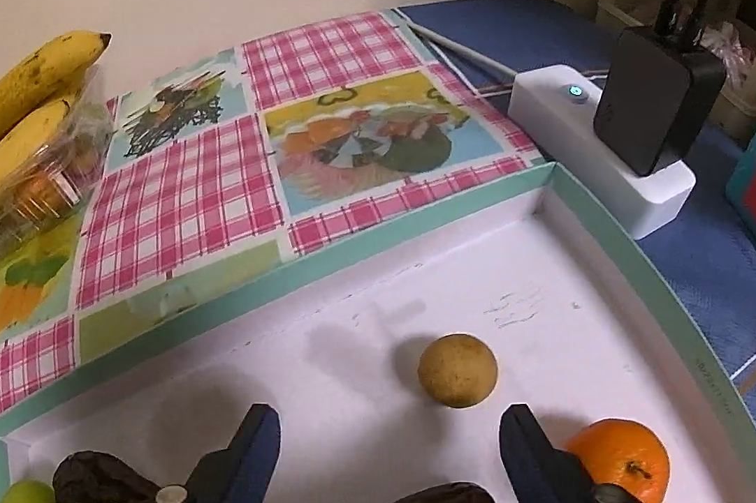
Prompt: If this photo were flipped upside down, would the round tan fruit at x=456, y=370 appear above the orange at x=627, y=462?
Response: No.

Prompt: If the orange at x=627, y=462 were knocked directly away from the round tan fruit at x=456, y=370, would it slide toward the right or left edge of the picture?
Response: Right.

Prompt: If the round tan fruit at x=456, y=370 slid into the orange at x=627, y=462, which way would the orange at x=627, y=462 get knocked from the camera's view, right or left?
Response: Right.

